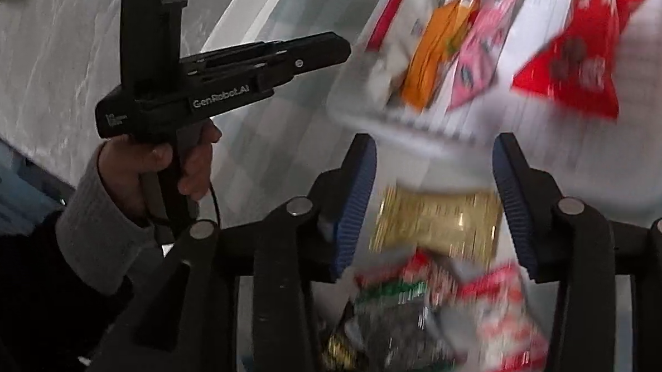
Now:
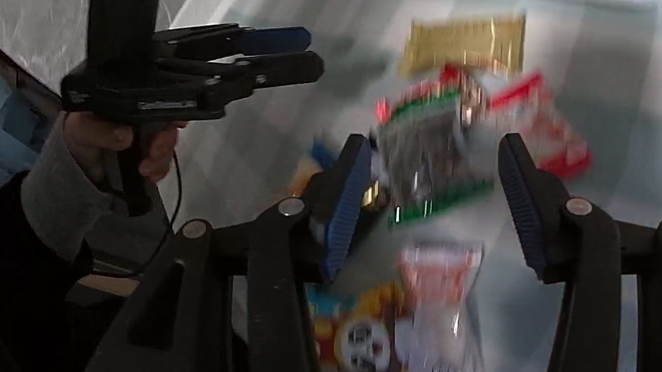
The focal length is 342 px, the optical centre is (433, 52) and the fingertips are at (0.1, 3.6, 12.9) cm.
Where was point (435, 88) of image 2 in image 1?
[406, 274]
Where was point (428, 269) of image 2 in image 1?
out of view
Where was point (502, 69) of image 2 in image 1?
[474, 257]
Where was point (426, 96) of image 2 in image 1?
[397, 281]
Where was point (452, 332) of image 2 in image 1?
out of view
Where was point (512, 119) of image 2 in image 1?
[479, 316]
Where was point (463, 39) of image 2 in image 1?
[435, 220]
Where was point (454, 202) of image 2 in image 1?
out of view
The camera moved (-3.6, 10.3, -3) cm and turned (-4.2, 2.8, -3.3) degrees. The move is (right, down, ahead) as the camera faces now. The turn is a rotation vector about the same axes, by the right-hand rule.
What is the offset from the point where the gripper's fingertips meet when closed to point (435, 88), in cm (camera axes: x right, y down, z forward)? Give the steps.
Match in image 1: (406, 274)
Lens distortion: too large to triangulate
Depth by eye ≈ 22.2 cm
Right of the camera = (x - centre x) * depth / focal length = (435 - 433) * 22.2 / 342 = 0.1 cm
Down from the camera = (y - centre y) * depth / focal length = (88 - 52) * 22.2 / 342 = 2.3 cm
Offset = (right, down, depth) - fingertips = (0.1, 2.3, 22.2) - (0.1, 3.6, 12.9) = (0.0, -1.3, 9.3) cm
If I closed now, would that point be between the fingertips? no
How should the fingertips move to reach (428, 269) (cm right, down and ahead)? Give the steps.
Match in image 1: out of view, so can't triangulate
Depth by eye ≈ 16.5 cm
Right of the camera ≈ -0.3 cm
Down from the camera ≈ 12.2 cm
Offset = (right, down, depth) - fingertips = (-0.3, 12.2, 16.5) - (0.1, 3.6, 12.9) = (-0.4, 8.6, 3.6) cm
If I closed now, would that point be between the fingertips? no
